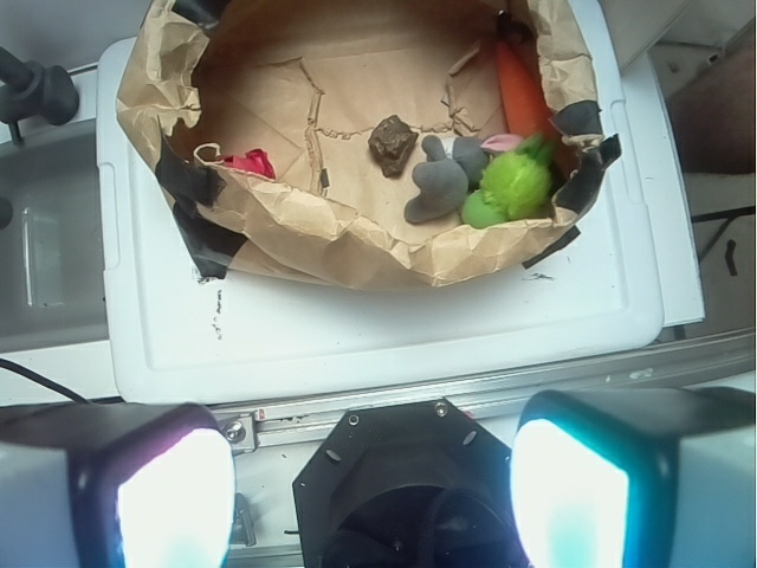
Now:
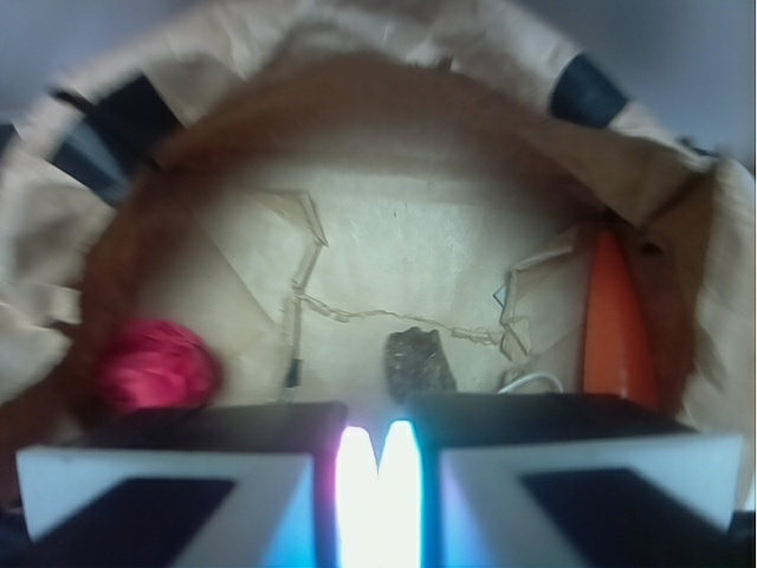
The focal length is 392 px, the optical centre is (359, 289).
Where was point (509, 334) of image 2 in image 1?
[456, 120]
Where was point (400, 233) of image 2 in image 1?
[371, 75]
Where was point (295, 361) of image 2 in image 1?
[322, 170]
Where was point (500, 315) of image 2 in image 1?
[448, 111]
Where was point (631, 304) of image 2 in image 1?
[524, 74]
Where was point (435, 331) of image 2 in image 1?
[409, 127]
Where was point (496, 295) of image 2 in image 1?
[442, 100]
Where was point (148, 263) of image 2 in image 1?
[202, 132]
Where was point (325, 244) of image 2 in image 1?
[323, 93]
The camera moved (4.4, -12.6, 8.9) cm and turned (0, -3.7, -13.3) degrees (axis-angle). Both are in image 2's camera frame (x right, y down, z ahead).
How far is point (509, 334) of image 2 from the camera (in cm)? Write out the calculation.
Match in image 1: (456, 120)
Lens distortion: small
Corrected for the turn = (456, 120) rotated by (0, 3.7, 13.3) degrees = (521, 147)
Parallax in y = 147 - 334 = -187 px
Pixels from centre = 147 - 289 = -142 px
Depth = (focal length × move down - pixels from centre × move ahead) / parallax = (392 × (-12.6) - (-142) × 8.9) / (-187) = (-4939.2 - (-1263.8)) / (-187) = -3675.4 / (-187) = 19.7 cm
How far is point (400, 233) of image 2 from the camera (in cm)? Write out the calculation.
Match in image 1: (371, 75)
Lens distortion: small
Corrected for the turn = (371, 75) rotated by (0, 3.7, 13.3) degrees = (446, 85)
Parallax in y = 85 - 233 = -148 px
Pixels from centre = 85 - 289 = -204 px
Depth = (focal length × move down - pixels from centre × move ahead) / parallax = (392 × (-12.6) - (-204) × 8.9) / (-148) = (-4939.2 - (-1815.6)) / (-148) = -3123.6 / (-148) = 21.1 cm
